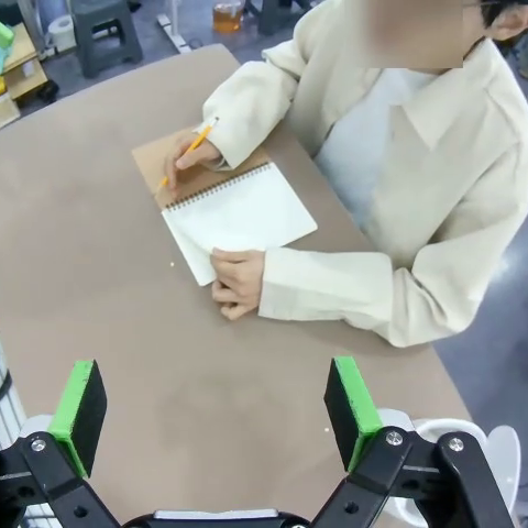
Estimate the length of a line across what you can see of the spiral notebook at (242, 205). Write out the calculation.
Actual size ≈ 20.6 cm
Edges: (175, 240), (287, 183)
Size in the image = sqrt((287 - 175)^2 + (240 - 183)^2) = 126 px
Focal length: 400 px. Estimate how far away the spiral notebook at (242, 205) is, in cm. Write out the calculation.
Depth = focal length * actual size / size in the image = 400 * 20.6 / 126 = 65.4 cm
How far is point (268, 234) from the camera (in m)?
0.616
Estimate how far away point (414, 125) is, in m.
0.456
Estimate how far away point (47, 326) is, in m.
0.542
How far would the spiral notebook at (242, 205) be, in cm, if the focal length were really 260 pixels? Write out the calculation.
Depth = focal length * actual size / size in the image = 260 * 20.6 / 126 = 42.5 cm
